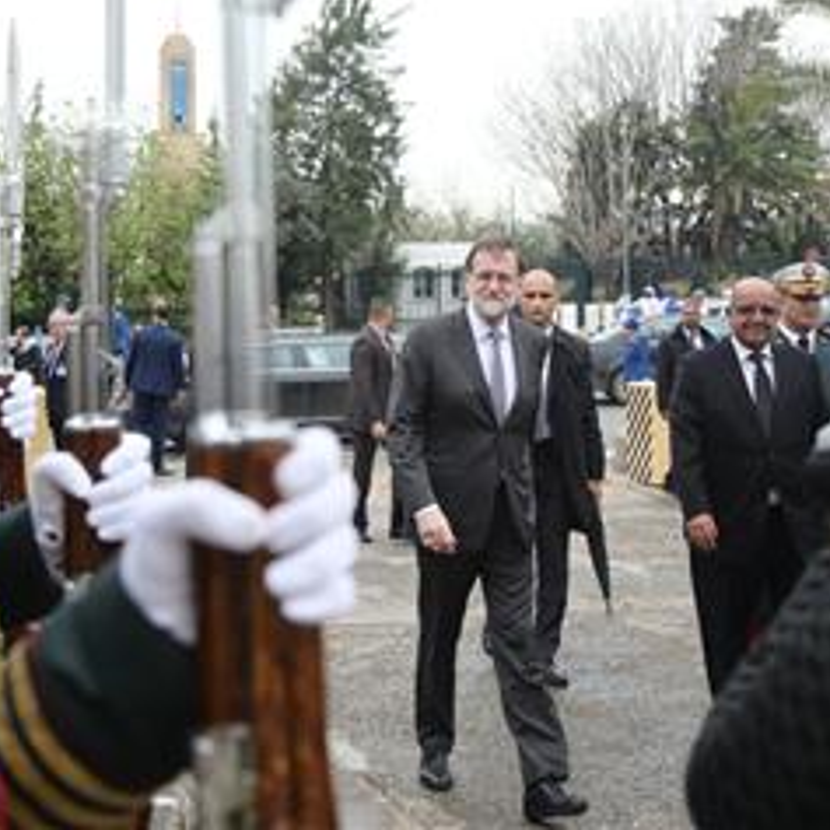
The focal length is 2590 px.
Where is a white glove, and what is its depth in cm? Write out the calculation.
Position in the image: (250, 527)
Edge pixels: (120, 572), (351, 513)
Size in pixels = sqrt((351 - 120)**2 + (572 - 513)**2) = 238 px
Real size ~ 19.0 cm
Distance = focal length * real size / size in pixels = 2590 * 19.0 / 238 = 206.8 cm
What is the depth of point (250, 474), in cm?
208.3
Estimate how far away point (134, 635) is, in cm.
216.1
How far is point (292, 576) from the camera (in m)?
2.04
